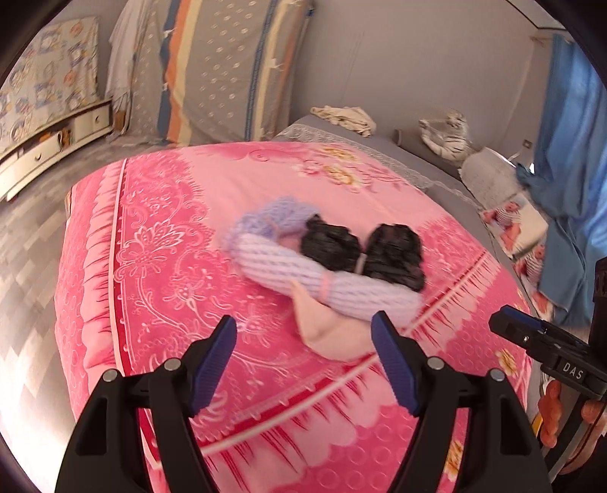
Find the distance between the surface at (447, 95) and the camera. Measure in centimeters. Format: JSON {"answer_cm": 151}
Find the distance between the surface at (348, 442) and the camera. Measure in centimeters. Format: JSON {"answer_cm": 13}
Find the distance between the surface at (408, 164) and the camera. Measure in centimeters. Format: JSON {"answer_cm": 135}
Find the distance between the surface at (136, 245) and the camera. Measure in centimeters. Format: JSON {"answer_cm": 20}
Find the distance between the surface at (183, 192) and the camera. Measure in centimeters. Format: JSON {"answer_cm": 29}
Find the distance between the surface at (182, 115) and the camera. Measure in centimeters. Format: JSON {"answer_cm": 158}
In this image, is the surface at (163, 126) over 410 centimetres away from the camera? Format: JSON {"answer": false}
